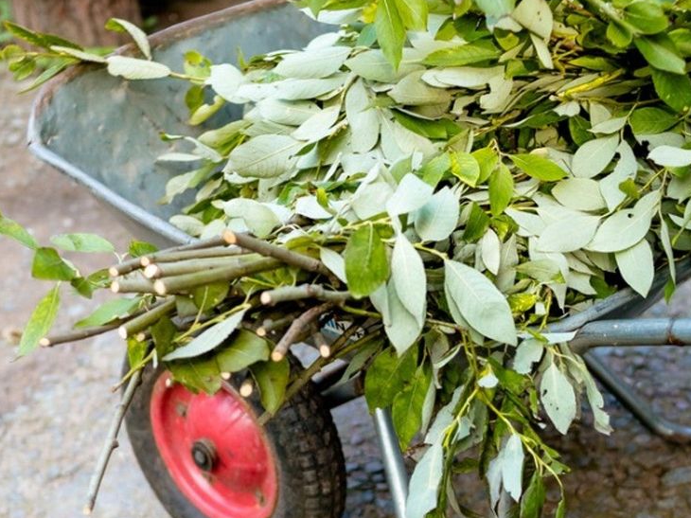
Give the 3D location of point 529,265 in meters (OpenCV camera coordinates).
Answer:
(0.27, 0.01, 1.63)

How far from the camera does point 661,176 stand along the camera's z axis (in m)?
1.72

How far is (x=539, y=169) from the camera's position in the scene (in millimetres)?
1697

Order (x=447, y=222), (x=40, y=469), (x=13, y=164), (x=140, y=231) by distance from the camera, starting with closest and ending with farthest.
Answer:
(x=447, y=222) → (x=140, y=231) → (x=40, y=469) → (x=13, y=164)

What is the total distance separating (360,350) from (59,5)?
2.87 metres

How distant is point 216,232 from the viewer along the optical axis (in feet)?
5.85

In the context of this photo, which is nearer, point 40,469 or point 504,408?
point 504,408

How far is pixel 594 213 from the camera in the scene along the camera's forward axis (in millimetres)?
1713

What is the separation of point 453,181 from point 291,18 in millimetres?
865

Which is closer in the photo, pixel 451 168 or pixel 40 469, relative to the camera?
pixel 451 168

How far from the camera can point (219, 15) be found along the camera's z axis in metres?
2.35

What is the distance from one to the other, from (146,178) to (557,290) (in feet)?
3.20

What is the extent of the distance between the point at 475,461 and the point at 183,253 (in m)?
0.54

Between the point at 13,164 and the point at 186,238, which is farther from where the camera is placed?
the point at 13,164

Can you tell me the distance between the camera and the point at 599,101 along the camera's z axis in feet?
5.83

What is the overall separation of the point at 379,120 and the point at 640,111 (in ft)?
1.37

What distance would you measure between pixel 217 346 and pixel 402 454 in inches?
20.9

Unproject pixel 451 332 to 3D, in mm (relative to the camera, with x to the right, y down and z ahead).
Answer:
(155, 109, 1619)

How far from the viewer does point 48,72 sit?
217cm

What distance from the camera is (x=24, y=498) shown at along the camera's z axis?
2.60 metres

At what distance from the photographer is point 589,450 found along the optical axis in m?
2.52

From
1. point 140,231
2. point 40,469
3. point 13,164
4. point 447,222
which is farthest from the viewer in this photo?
point 13,164

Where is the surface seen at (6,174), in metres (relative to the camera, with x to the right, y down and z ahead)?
(-1.23, -0.31, 4.01)
